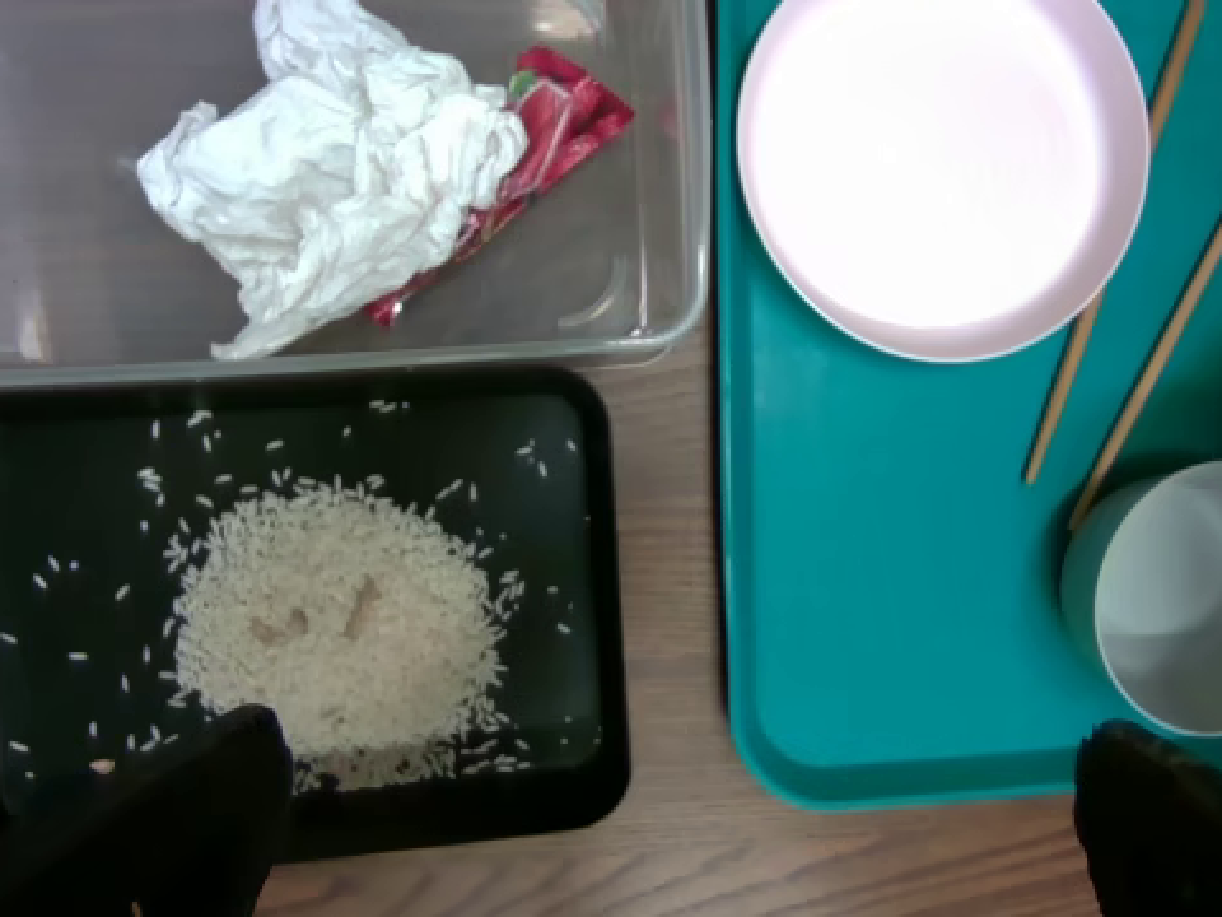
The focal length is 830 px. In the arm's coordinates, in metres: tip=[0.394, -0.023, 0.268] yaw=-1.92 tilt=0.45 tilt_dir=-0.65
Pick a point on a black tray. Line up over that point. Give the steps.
Black tray: pixel (3, 469)
Going straight down, the gripper lands at: (597, 519)
Offset right in the picture: about -0.239 m
Offset up in the picture: about 0.020 m
Picture right, in the arm's axes = (cos(yaw), sin(yaw)) = (cos(-1.92), sin(-1.92)) = (-0.342, -0.940)
Picture up, in the arm's axes = (-sin(yaw), cos(yaw)) = (0.940, -0.342)
Move = offset right * picture right + offset up * picture up = -0.239 * (-0.342, -0.940) + 0.020 * (0.940, -0.342) = (0.101, 0.218) m
New position = tip + move = (0.394, -0.023) + (0.101, 0.218) = (0.495, 0.195) m
Length of the move = sqrt(0.101^2 + 0.218^2) = 0.240 m
Lined up before moving (within 0.02 m)? 0.240 >= 0.02, so no
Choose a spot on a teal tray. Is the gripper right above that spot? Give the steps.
Teal tray: pixel (920, 696)
Going straight down, the gripper lands at: (597, 519)
Offset right in the picture: about 0.152 m
Offset up in the picture: about -0.084 m
Picture right, in the arm's axes = (cos(yaw), sin(yaw)) = (cos(-1.92), sin(-1.92)) = (-0.342, -0.940)
Picture up, in the arm's axes = (-sin(yaw), cos(yaw)) = (0.940, -0.342)
Move = offset right * picture right + offset up * picture up = 0.152 * (-0.342, -0.940) + (-0.084) * (0.940, -0.342) = (-0.131, -0.114) m
New position = tip + move = (0.394, -0.023) + (-0.131, -0.114) = (0.263, -0.137) m
Length of the move = sqrt((-0.131)^2 + (-0.114)^2) = 0.174 m
Lined up (within 0.02 m)? 0.174 >= 0.02, so no
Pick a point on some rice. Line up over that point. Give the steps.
Rice: pixel (370, 666)
Going straight down, the gripper lands at: (597, 519)
Offset right in the picture: about -0.096 m
Offset up in the picture: about -0.064 m
Picture right, in the arm's axes = (cos(yaw), sin(yaw)) = (cos(-1.92), sin(-1.92)) = (-0.342, -0.940)
Picture up, in the arm's axes = (-sin(yaw), cos(yaw)) = (0.940, -0.342)
Move = offset right * picture right + offset up * picture up = -0.096 * (-0.342, -0.940) + (-0.064) * (0.940, -0.342) = (-0.027, 0.112) m
New position = tip + move = (0.394, -0.023) + (-0.027, 0.112) = (0.367, 0.089) m
Length of the move = sqrt((-0.027)^2 + 0.112^2) = 0.115 m
Lined up before moving (within 0.02 m)? 0.115 >= 0.02, so no
